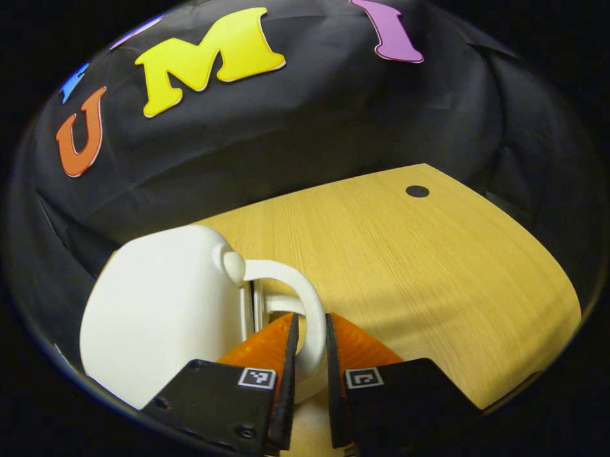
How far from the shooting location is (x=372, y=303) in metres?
0.218

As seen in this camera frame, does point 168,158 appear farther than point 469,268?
Yes

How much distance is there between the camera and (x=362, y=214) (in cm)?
36.6

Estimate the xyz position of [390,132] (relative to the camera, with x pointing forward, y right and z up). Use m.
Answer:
(0.422, 0.208, 0.274)

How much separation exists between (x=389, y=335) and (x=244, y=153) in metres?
0.452

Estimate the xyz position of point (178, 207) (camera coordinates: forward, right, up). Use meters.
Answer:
(0.458, -0.333, 0.064)

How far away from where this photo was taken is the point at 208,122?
13.49 inches

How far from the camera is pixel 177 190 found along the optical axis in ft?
1.408

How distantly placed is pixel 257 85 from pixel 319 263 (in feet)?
1.347

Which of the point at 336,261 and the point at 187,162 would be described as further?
the point at 187,162

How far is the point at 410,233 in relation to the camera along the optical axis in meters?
0.295

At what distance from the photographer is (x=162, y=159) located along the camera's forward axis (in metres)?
0.370

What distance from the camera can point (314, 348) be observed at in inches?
4.47

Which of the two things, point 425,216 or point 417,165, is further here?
point 417,165

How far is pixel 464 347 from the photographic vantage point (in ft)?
0.426

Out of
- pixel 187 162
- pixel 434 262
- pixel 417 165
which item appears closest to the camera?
pixel 434 262

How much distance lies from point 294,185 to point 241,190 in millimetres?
129

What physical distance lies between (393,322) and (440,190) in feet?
1.169

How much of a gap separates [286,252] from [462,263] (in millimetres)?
274

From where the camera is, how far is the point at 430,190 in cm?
38.5

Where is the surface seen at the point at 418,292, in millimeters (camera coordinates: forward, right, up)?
(210, 138, -88)

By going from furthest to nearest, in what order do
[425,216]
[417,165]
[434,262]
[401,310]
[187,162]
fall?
[417,165], [187,162], [425,216], [434,262], [401,310]

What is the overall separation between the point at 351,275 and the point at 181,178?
44.2 centimetres
